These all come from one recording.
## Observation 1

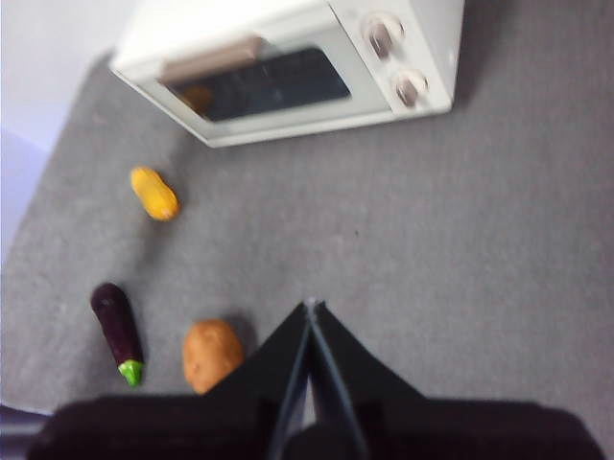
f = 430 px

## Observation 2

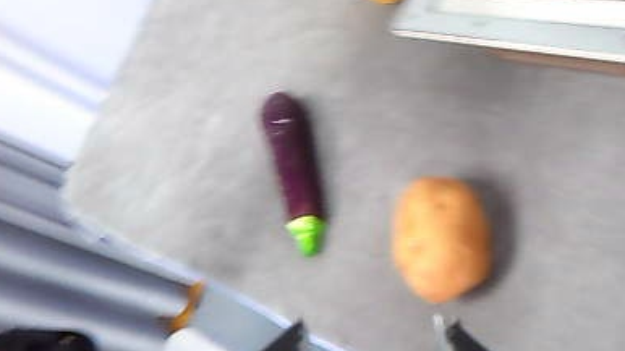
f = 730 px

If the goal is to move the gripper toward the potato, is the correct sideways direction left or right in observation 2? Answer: right
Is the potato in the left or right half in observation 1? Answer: left
